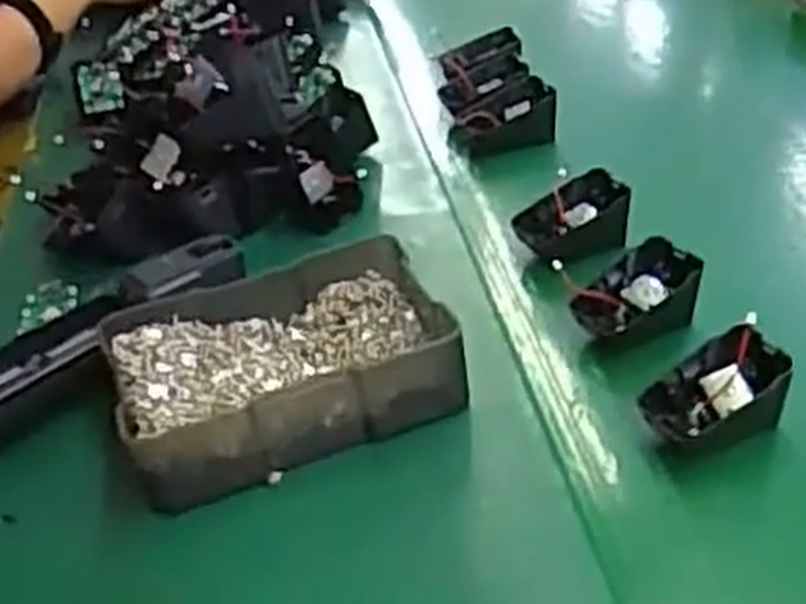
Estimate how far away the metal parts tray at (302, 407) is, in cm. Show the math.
Edge pixels: (117, 435), (458, 321)
Physical size ≈ 18.2 cm
Size in pixels = √((458 − 117)² + (435 − 321)²) = 360 px
Focal length ≈ 1110 px
Depth = focal length × physical size / size in pixels = 1110 × 18.2 / 360 = 56.1 cm
